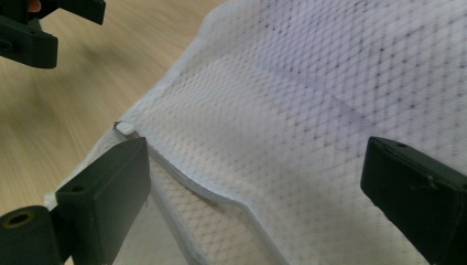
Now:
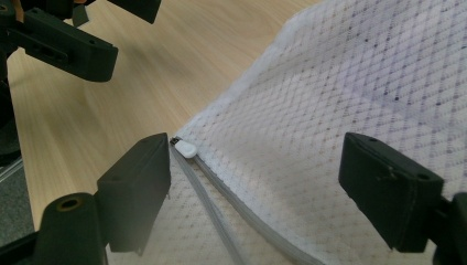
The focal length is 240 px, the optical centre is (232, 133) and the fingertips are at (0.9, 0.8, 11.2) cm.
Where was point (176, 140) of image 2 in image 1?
[119, 123]
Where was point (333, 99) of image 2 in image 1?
[246, 76]
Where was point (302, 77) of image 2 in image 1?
[221, 61]
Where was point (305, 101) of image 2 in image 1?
[225, 80]
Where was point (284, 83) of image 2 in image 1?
[208, 67]
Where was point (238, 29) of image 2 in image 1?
[175, 29]
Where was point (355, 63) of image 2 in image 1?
[259, 45]
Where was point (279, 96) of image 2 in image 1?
[204, 78]
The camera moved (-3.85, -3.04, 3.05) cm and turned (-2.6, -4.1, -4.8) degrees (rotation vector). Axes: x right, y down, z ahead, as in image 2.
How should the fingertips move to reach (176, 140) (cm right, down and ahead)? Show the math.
In image 1: (119, 123)
Lens distortion: small
Corrected for the turn = (119, 123) rotated by (2.6, 4.1, 4.8) degrees = (141, 104)
Parallax in y = 104 - 140 = -36 px
Pixels from centre = 104 - 133 = -29 px
Depth = (focal length * move down - pixels from centre * move ahead) / parallax = (240 * (-3.04) - (-29) * 3.05) / (-36) = (-729.6 - (-88.45)) / (-36) = -641.15 / (-36) = 17.8 cm
Right of the camera = (x - centre x) * depth / focal length = (176 - 232) * 17.8 / 240 = -4.2 cm
Down from the camera = (y - centre y) * depth / focal length = (140 - 133) * 17.8 / 240 = 0.5 cm
Offset = (right, down, depth) - fingertips = (-4.2, 0.5, 17.8) - (0.9, 0.8, 11.2) = (-5.1, -0.3, 6.6) cm
Is that point where the fingertips would close? no
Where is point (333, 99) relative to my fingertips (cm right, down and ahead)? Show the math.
In image 1: (246, 76)
Lens distortion: small
Corrected for the turn = (246, 76) rotated by (2.6, 4.1, 4.8) degrees = (269, 66)
Parallax in x = 269 - 333 = -64 px
Pixels from centre = 269 - 232 = 37 px
Depth = (focal length * move right - pixels from centre * move ahead) / parallax = (240 * (-3.85) - 37 * 3.05) / (-64) = (-924 - 112.85) / (-64) = -1036.85 / (-64) = 16.2 cm
Right of the camera = (x - centre x) * depth / focal length = (333 - 232) * 16.2 / 240 = 6.8 cm
Down from the camera = (y - centre y) * depth / focal length = (99 - 133) * 16.2 / 240 = -2.3 cm
Offset = (right, down, depth) - fingertips = (6.8, -2.3, 16.2) - (0.9, 0.8, 11.2) = (5.9, -3.1, 5.0) cm
Is that point where the fingertips would close? no
